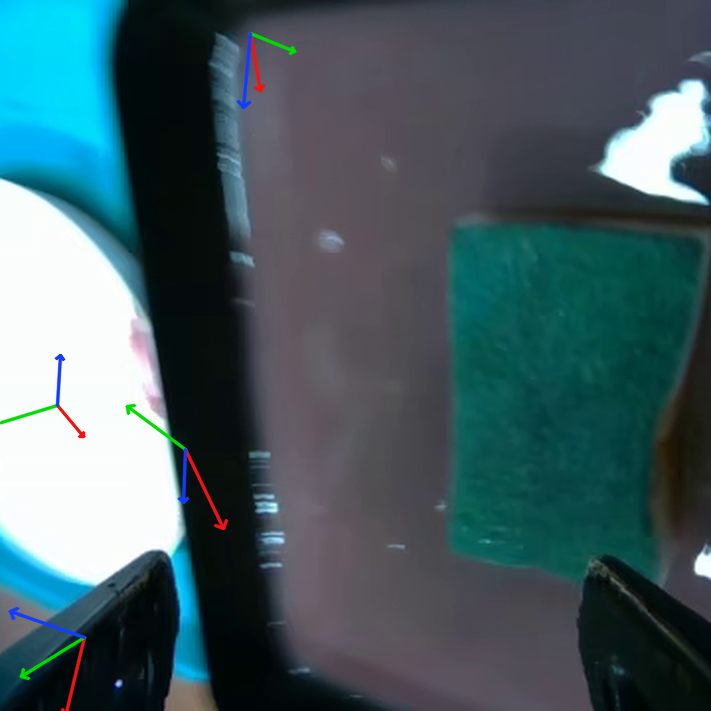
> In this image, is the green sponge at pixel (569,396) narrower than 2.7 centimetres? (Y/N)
N
